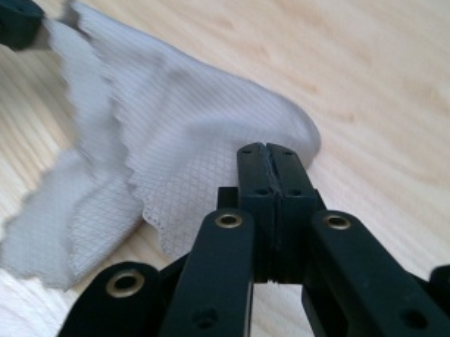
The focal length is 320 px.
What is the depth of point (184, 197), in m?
0.129
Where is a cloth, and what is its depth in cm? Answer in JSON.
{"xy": [169, 114], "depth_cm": 16.2}
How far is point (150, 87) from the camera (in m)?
0.163
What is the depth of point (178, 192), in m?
0.129
